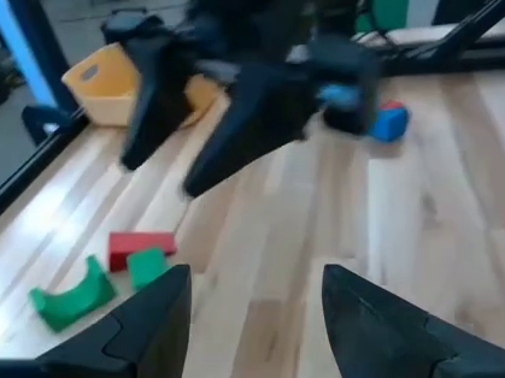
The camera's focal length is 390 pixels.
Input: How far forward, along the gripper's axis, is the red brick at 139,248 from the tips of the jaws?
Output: 22.1 centimetres
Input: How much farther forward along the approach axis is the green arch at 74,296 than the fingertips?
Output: 18.5 centimetres
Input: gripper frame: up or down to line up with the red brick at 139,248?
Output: Down
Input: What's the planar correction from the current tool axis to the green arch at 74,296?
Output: Left by 13.7 centimetres / down by 11.8 centimetres
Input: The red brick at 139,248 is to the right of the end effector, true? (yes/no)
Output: No
